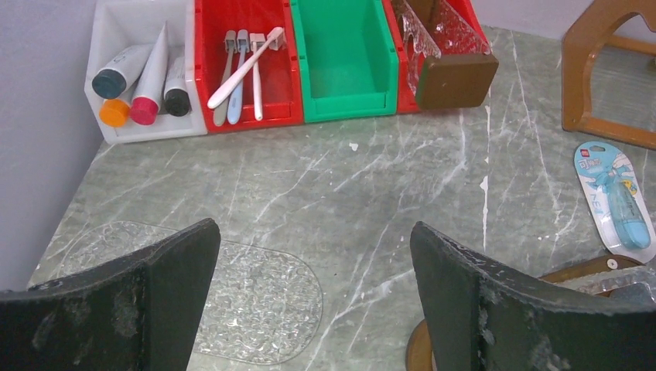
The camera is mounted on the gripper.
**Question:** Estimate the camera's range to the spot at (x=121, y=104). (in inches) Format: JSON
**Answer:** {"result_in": 14.8}

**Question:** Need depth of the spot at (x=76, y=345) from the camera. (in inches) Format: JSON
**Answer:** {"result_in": 2.6}

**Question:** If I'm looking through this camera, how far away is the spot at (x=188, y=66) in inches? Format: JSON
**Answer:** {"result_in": 15.2}

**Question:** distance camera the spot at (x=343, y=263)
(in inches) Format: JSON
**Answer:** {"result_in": 15.3}

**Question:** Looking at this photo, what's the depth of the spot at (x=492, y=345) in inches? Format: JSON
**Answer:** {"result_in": 3.0}

